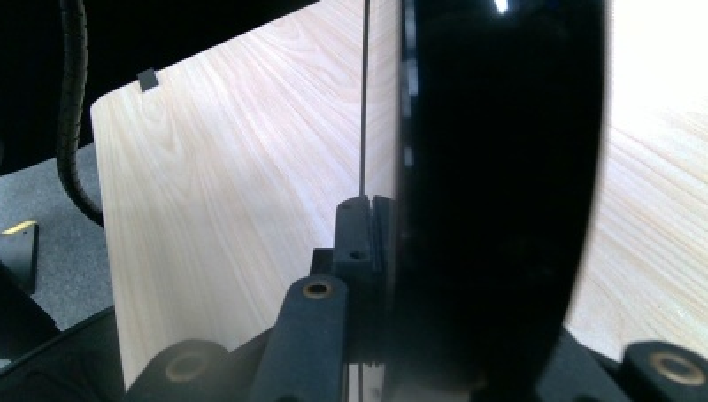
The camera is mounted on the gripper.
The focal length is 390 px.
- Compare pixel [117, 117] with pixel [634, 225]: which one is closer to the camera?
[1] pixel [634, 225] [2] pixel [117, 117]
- 1
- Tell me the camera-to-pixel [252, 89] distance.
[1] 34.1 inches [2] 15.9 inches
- 2
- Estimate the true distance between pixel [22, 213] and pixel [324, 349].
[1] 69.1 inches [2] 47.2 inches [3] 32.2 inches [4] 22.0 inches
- 1
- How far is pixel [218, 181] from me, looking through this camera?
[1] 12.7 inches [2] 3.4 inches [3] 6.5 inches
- 1
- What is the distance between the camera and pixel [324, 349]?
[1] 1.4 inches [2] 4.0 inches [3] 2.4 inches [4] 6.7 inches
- 3
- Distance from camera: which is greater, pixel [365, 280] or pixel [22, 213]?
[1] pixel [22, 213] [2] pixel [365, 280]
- 1
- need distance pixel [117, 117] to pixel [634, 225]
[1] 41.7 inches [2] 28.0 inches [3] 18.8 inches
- 3
